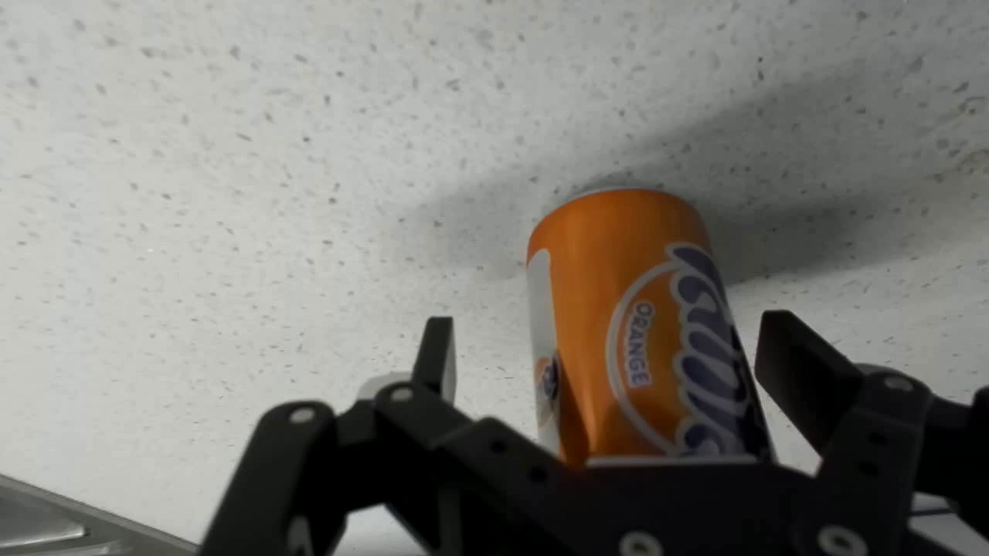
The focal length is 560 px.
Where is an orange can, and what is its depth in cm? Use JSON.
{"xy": [626, 325], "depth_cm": 14.0}
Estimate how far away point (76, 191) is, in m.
0.174
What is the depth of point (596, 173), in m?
0.166
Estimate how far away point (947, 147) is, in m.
0.158
